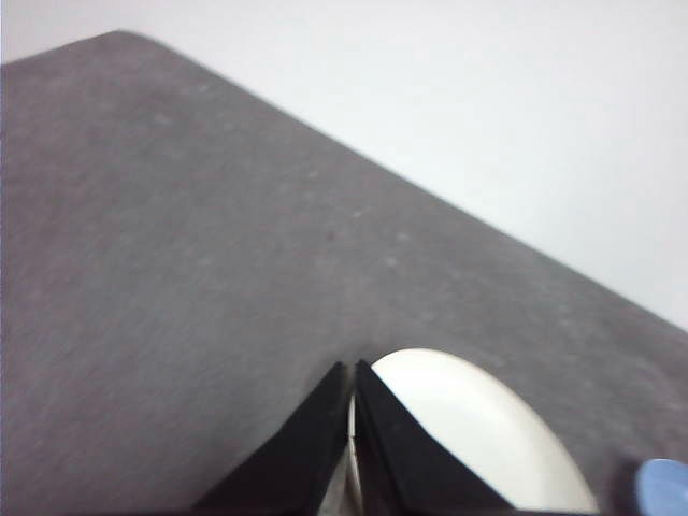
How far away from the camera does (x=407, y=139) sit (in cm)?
73.0

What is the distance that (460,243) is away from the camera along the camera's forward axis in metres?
0.682

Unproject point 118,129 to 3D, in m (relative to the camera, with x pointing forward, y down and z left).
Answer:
(0.463, -0.122, 0.220)

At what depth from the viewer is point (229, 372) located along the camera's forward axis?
1.027 ft

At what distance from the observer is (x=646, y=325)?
81.5cm

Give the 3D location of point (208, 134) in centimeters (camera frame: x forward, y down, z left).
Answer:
(54.8, -13.9, 16.1)

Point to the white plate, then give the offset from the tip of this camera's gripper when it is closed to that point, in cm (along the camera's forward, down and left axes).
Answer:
[473, 435], offset (25.9, 10.9, -9.4)

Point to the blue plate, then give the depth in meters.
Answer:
[664,489], 0.448 meters

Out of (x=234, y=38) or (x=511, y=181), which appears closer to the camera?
(x=234, y=38)

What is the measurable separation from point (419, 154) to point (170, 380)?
1.806 ft

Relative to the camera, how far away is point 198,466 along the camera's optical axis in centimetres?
25.7

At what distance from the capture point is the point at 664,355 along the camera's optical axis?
2.463 ft

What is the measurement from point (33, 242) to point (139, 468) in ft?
0.543

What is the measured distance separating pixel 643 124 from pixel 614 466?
0.490 m

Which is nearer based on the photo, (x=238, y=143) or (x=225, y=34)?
(x=238, y=143)

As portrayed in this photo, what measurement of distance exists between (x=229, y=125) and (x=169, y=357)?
374mm

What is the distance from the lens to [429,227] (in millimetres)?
670

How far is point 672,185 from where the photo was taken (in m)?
0.752

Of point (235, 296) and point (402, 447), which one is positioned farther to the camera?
point (235, 296)
